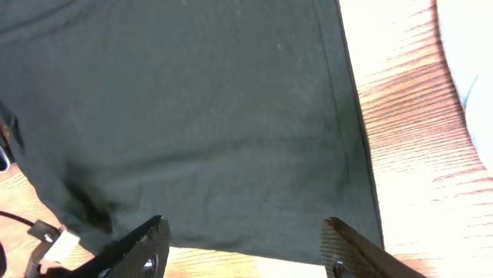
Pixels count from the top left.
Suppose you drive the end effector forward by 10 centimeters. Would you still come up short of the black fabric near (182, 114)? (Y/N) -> Y.
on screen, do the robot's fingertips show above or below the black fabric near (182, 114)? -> Below.
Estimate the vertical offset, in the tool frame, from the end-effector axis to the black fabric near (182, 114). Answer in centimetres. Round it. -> 3 centimeters down.
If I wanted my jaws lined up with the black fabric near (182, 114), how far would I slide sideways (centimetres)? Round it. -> 8 centimeters left.
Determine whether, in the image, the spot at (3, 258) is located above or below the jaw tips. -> Below.
